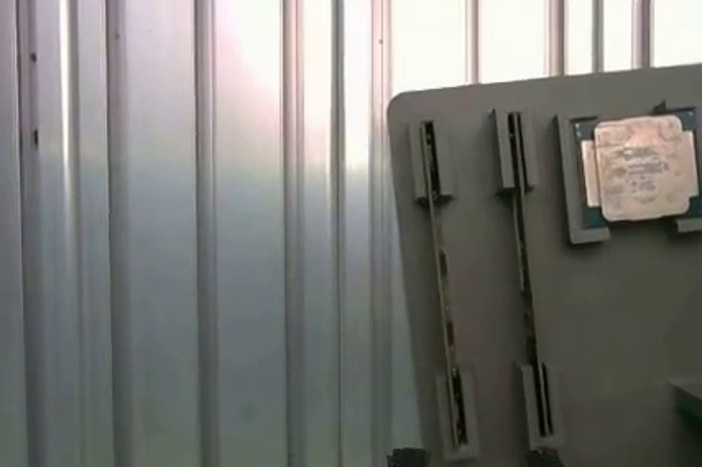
Wider than 2.6 centimeters? I mean the square silver processor chip.
Yes.
How far does the camera sit from the square silver processor chip? No need to be exact.
It's about 28 centimeters away.
If I drew a straight line from the square silver processor chip at (645, 155) to the grey parts tray at (558, 328), how long would it be? No need to be exact.
Best guess: 8 centimeters.
